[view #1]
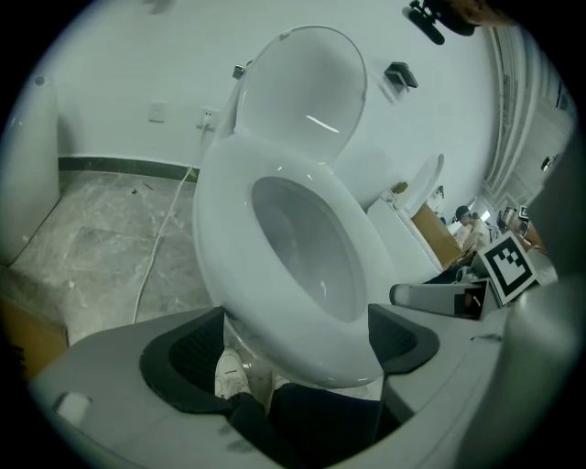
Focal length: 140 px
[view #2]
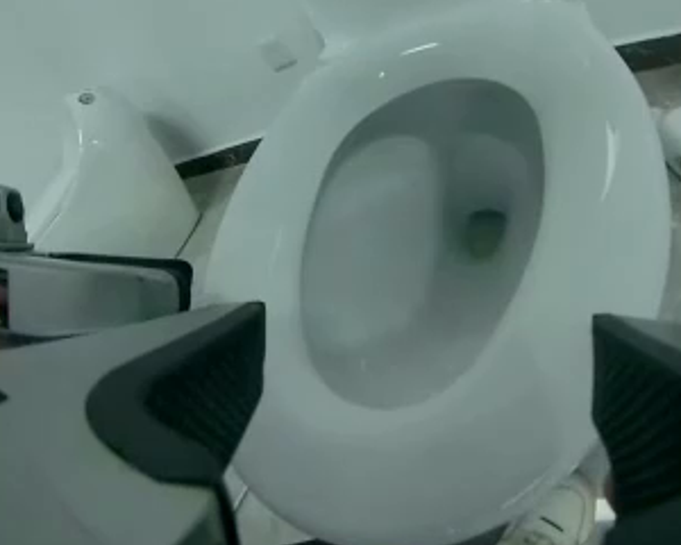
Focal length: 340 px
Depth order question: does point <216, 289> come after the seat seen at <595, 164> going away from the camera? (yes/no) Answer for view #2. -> Yes.
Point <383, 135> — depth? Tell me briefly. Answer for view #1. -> 67.9 cm from the camera.
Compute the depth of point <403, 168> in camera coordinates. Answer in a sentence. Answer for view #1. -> The depth is 92.2 cm.
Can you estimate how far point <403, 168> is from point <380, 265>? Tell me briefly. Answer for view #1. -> approx 118.7 cm
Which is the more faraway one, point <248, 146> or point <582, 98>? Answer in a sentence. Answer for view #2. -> The more distant is point <248, 146>.
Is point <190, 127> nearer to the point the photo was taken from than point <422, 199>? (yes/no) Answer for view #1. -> Yes.
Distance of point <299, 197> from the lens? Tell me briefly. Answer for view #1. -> Roughly 35.5 cm.
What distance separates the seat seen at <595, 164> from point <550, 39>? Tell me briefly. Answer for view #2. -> Just about 14.3 cm.
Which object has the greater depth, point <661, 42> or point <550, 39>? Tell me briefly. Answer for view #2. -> Point <661, 42>, by depth.
